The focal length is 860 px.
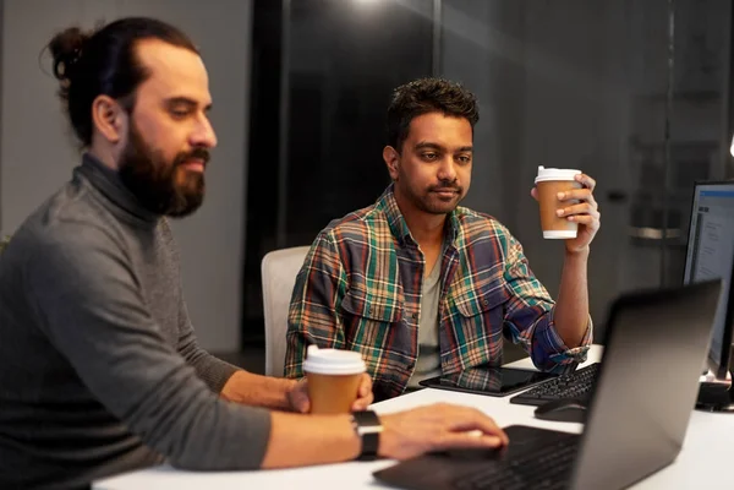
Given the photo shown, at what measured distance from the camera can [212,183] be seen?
14.4ft

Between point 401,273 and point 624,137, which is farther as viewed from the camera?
point 624,137

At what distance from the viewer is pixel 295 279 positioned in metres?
2.15

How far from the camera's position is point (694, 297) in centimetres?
110

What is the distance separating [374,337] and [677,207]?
230 centimetres

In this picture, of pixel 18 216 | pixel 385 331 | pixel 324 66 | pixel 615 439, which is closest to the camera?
pixel 615 439

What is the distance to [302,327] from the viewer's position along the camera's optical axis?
1997 mm

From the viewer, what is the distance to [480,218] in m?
2.28

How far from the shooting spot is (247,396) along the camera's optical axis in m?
1.59

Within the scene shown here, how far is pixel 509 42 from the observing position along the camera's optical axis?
4113 mm

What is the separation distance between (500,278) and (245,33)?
9.00 feet

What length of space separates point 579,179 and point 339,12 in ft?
9.51

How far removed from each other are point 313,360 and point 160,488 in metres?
0.29

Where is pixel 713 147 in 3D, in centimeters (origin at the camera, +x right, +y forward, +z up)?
(151, 374, 42)

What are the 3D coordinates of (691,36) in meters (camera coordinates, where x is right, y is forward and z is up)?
(1.43, 3.78, 0.92)

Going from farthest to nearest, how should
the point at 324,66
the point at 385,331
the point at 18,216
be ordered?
the point at 324,66
the point at 18,216
the point at 385,331

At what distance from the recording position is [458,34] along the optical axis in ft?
13.9

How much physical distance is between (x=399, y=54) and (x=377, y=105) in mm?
277

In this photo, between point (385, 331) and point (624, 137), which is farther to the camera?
point (624, 137)

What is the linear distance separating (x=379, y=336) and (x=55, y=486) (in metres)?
0.90

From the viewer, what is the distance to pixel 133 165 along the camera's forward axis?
135cm

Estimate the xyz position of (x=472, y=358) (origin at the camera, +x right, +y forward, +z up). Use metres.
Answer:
(0.26, 2.09, -0.28)

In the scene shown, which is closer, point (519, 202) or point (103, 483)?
point (103, 483)
